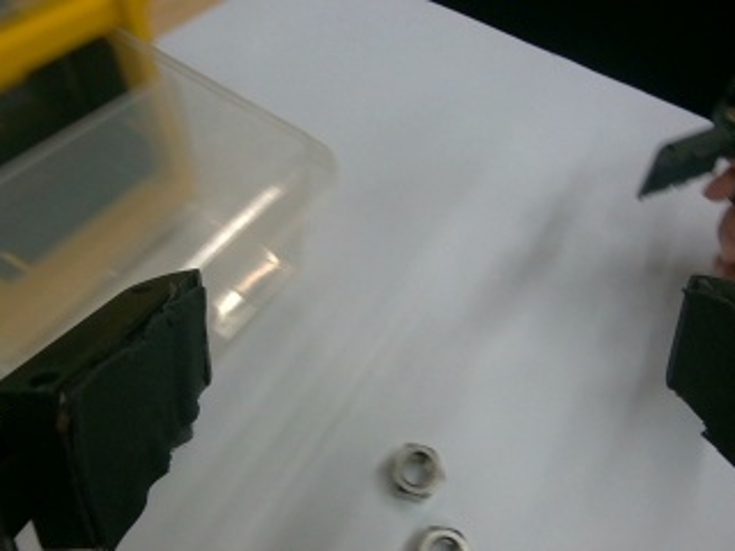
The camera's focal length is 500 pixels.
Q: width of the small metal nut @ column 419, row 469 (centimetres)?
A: 2.2
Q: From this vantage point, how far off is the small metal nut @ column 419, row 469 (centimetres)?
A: 21.8
